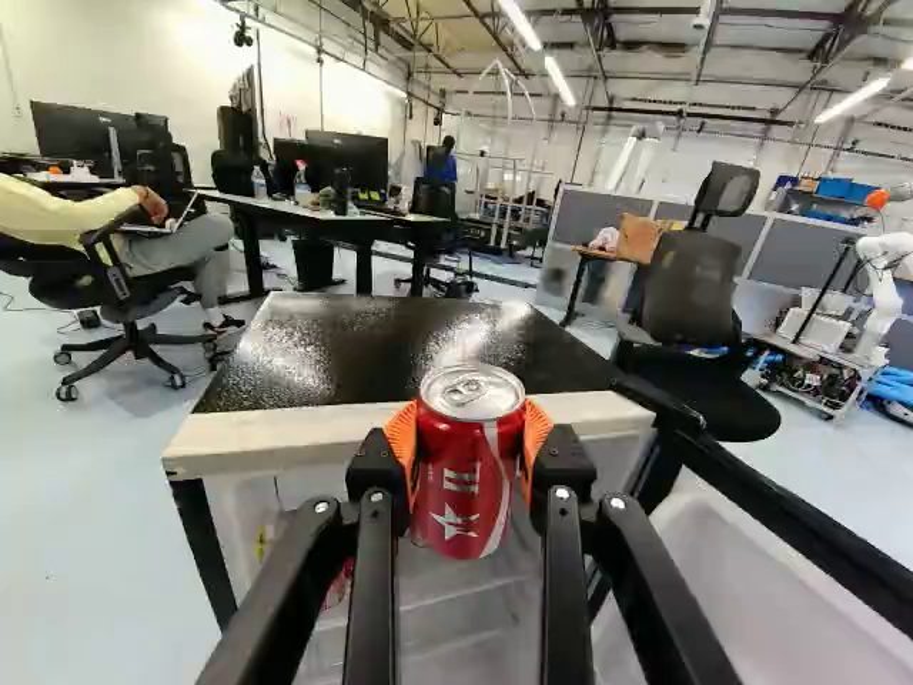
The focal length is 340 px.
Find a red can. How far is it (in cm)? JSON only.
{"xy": [471, 403], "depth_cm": 16.9}
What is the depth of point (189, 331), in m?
2.002
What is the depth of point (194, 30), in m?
4.904
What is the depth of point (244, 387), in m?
0.314
